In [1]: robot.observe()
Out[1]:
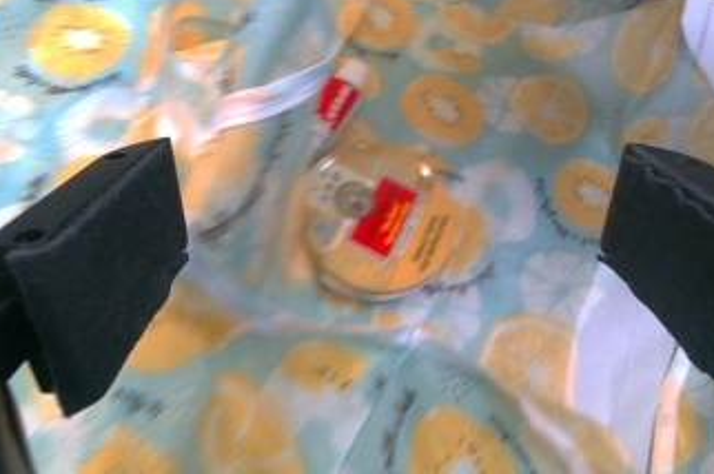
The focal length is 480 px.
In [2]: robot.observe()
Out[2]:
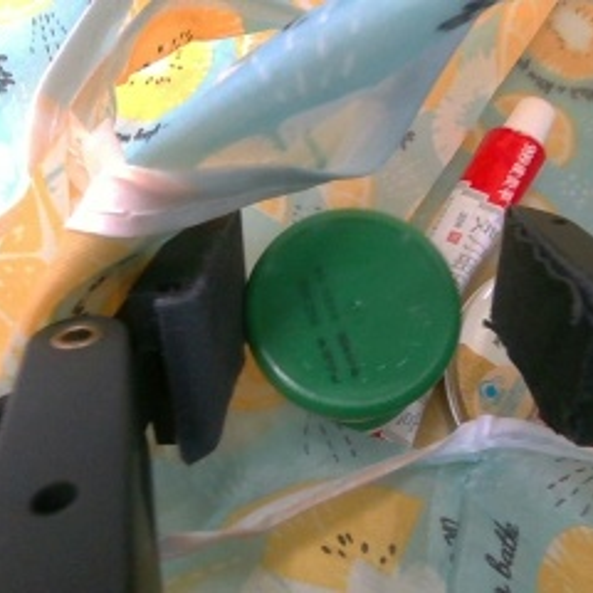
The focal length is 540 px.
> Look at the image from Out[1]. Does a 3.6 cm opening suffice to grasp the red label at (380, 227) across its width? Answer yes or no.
Yes
